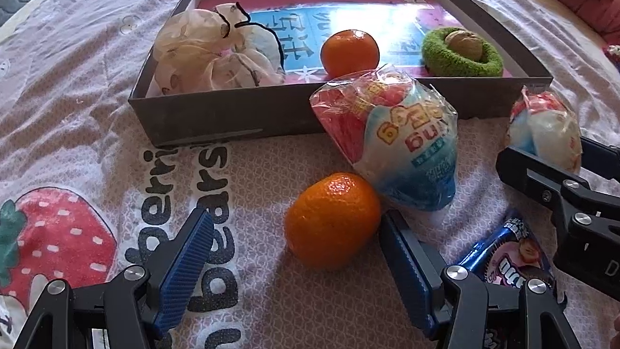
| the loose orange at (331, 219) width (real) (millimeters) | 40 |
